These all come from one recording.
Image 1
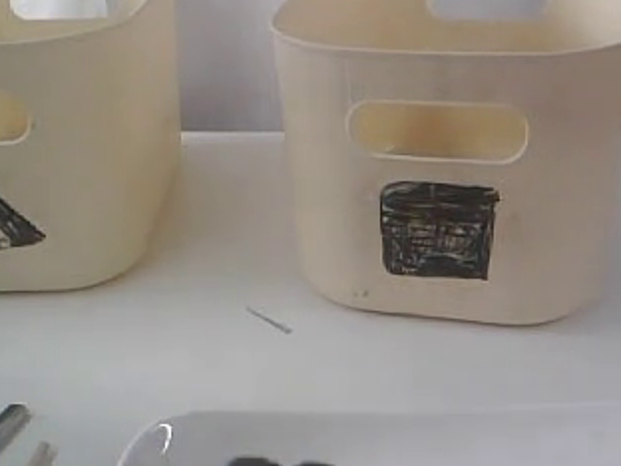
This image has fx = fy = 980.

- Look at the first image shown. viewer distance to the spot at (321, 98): 47.5 centimeters.
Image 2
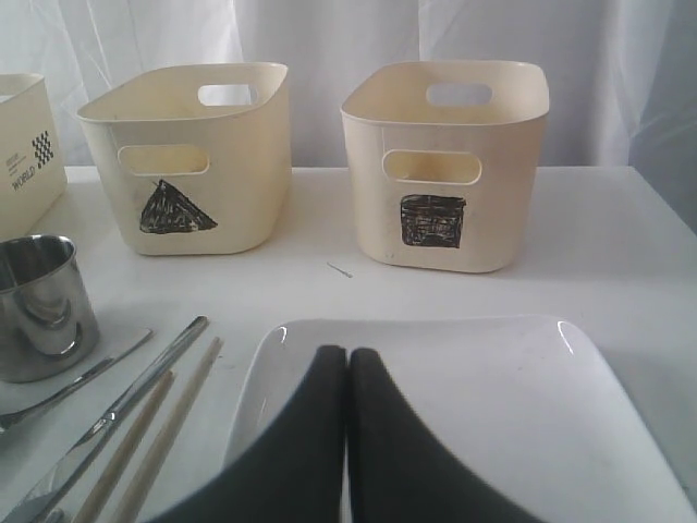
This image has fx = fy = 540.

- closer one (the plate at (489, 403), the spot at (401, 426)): The spot at (401, 426).
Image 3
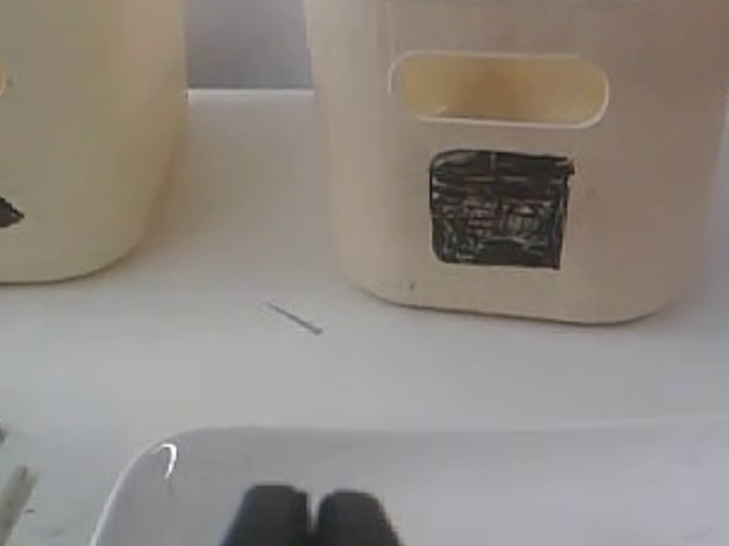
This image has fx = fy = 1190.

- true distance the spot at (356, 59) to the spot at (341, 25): 1.5 centimeters.
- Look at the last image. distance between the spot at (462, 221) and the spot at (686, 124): 9.8 centimeters.
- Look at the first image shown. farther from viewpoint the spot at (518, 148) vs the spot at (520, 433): The spot at (518, 148).
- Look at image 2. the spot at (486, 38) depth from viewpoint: 72.1 centimeters.
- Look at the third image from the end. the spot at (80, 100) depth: 49.7 centimeters.
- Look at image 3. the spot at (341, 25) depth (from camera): 47.0 centimeters.
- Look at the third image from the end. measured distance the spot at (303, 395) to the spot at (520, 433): 10.4 centimeters.
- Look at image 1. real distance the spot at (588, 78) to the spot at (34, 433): 29.7 centimeters.
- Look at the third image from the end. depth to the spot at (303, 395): 46.9 centimeters.
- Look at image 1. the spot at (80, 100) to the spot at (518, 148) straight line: 22.6 centimeters.
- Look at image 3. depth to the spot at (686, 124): 46.8 centimeters.
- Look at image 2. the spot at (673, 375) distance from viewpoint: 38.6 centimeters.
